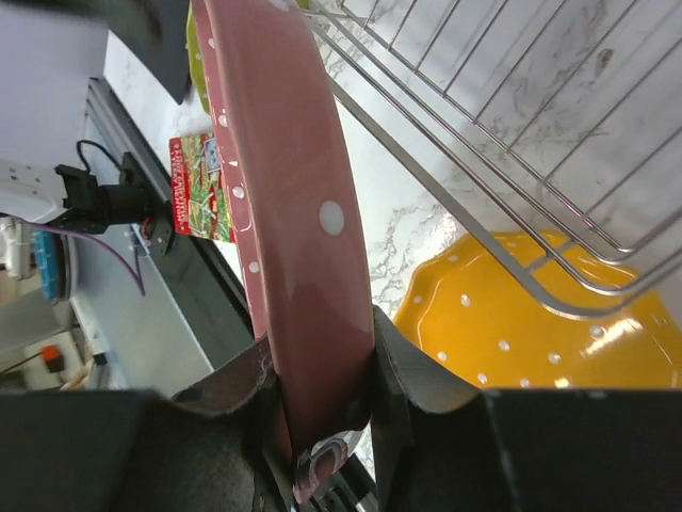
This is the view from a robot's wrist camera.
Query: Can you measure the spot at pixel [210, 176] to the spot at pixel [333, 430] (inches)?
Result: The distance is about 17.8 in.
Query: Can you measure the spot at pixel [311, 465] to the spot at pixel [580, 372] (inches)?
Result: The distance is about 8.6 in.
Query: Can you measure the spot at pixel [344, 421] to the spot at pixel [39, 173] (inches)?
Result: The distance is about 23.0 in.
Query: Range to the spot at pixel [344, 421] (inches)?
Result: Depth: 4.2 in.
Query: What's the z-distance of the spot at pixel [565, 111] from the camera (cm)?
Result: I'd say 25.1 cm.
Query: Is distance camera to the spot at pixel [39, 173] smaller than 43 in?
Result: yes
